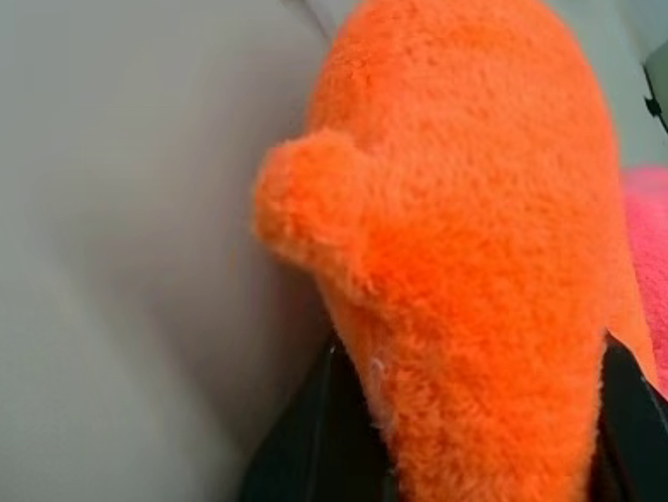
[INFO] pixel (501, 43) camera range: 76 mm
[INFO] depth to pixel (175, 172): 93 mm
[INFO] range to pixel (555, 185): 68 mm
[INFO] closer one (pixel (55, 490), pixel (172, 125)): pixel (55, 490)
